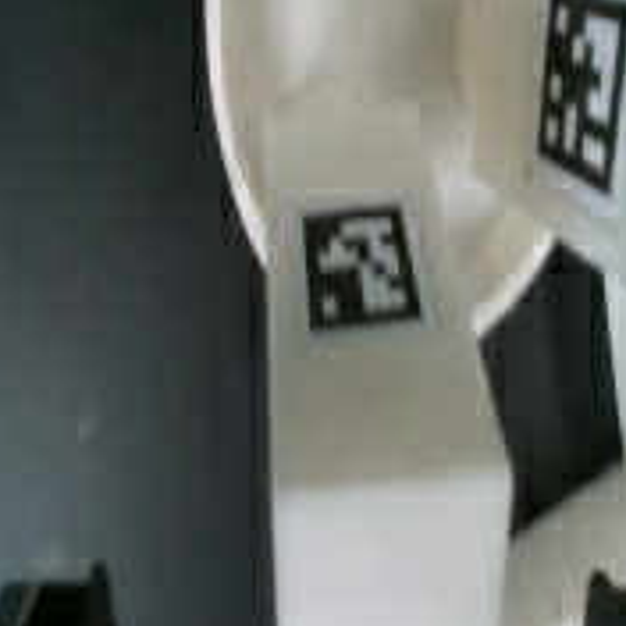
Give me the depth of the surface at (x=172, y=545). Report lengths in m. 0.193 m.
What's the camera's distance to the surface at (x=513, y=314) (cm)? 19.0 cm.
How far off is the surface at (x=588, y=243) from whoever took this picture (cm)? 11.5 cm.
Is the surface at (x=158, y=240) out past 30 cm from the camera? No.
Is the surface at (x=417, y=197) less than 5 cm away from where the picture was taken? No.
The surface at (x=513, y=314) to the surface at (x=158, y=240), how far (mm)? 117 mm.
